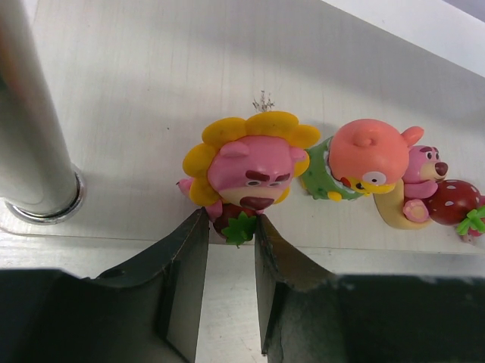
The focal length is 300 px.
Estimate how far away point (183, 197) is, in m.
0.158
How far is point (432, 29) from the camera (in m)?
0.430
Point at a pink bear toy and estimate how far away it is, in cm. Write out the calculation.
Position in the image: (427, 170)
Opposite edges: (412, 221), (432, 146)
Span in pixels = sqrt((432 - 412)^2 + (221 - 146)^2) = 78 px
True span ≈ 5.4 cm
Distance = focal length * true span / span in pixels = 300 * 5.4 / 78 = 20.8 cm
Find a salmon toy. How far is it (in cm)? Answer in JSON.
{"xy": [361, 162], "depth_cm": 14.6}
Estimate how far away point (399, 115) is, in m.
0.251
